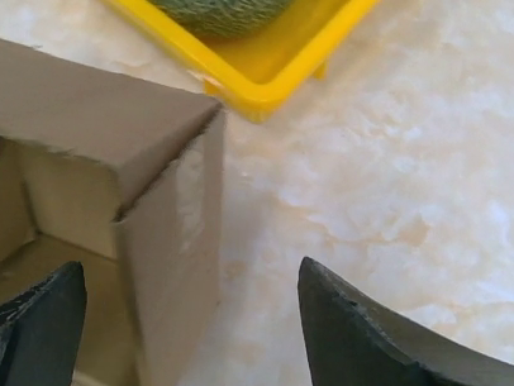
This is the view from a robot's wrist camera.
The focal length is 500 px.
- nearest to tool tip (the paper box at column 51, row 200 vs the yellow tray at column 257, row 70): the paper box
